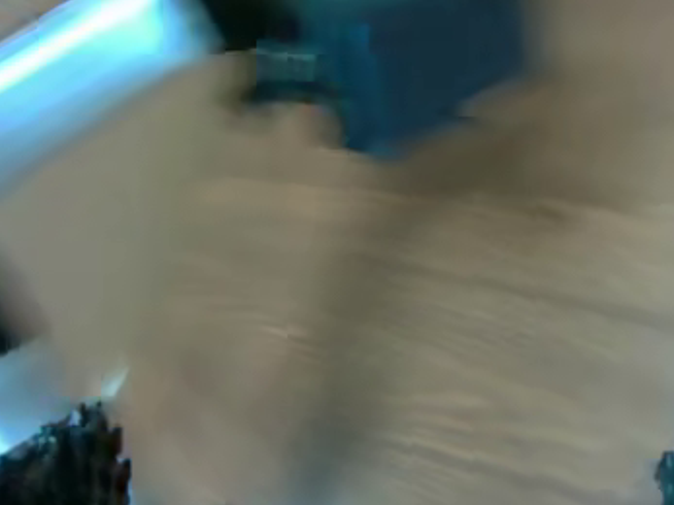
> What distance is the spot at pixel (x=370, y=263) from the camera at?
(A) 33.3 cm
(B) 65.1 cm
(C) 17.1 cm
(B) 65.1 cm
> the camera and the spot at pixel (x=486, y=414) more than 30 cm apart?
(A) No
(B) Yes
(B) Yes
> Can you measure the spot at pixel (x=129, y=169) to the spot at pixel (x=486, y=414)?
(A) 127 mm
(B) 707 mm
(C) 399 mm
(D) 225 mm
(B) 707 mm
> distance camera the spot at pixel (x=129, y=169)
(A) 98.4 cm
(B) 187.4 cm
(A) 98.4 cm
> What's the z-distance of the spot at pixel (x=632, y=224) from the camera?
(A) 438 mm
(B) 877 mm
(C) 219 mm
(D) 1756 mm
(A) 438 mm
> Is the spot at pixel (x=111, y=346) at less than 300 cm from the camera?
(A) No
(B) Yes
(B) Yes
